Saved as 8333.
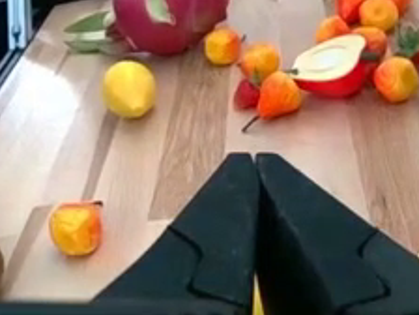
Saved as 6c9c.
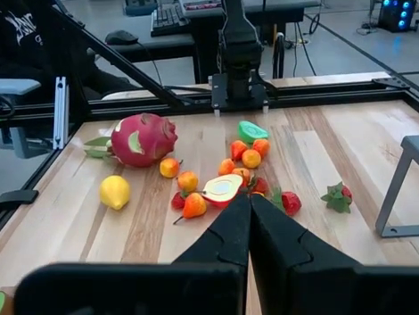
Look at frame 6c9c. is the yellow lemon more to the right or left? left
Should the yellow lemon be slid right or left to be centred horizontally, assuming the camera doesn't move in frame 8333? right
